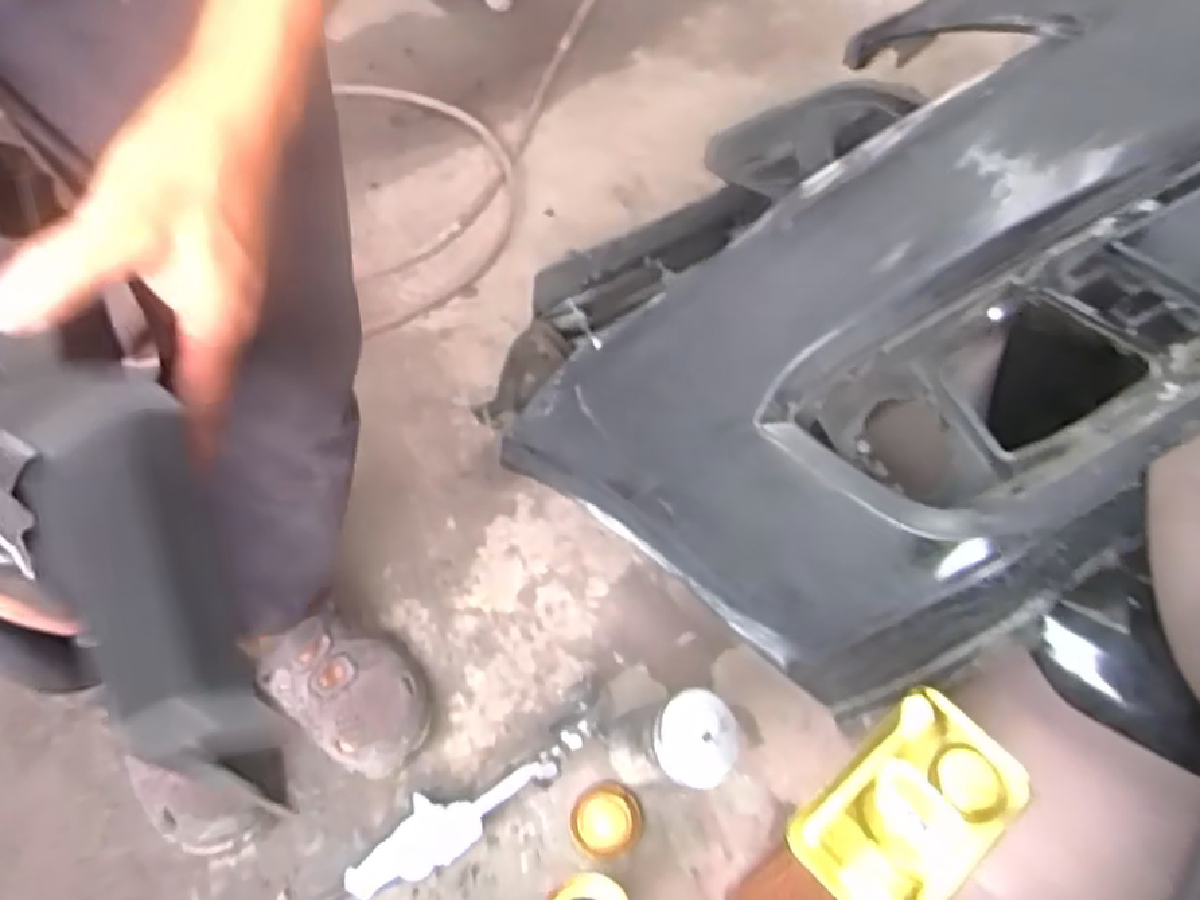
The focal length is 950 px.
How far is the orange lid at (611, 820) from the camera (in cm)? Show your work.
Edges: (605, 780), (605, 860)
True span: about 7.4 cm
Span in pixels = 860 - 780 = 80 px
Depth = focal length * true span / span in pixels = 950 * 7.4 / 80 = 87.9 cm
